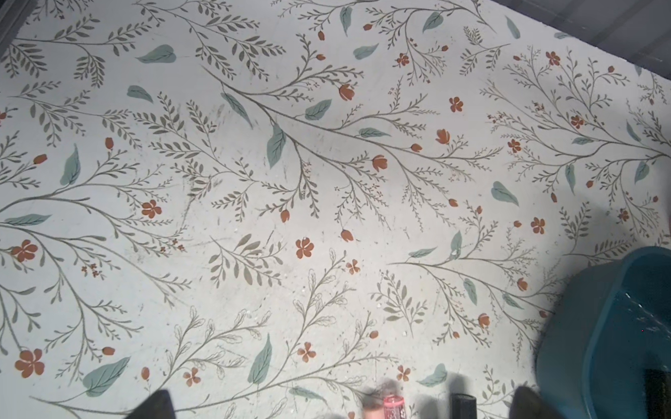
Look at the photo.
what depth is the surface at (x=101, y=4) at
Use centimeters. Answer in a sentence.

The range from the camera to the surface at (x=101, y=4) is 31.1 cm.

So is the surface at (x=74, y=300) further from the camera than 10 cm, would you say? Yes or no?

yes

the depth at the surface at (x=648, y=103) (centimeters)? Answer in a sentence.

The camera sees the surface at (x=648, y=103) at a depth of 40.3 cm.

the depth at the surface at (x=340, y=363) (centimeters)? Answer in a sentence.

The range from the camera to the surface at (x=340, y=363) is 27.7 cm.

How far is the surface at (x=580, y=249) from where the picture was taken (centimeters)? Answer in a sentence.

The distance from the camera to the surface at (x=580, y=249) is 34.2 cm.

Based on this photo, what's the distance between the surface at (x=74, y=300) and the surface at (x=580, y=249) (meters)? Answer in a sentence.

distance from the surface at (x=74, y=300) to the surface at (x=580, y=249) is roughly 0.451 m

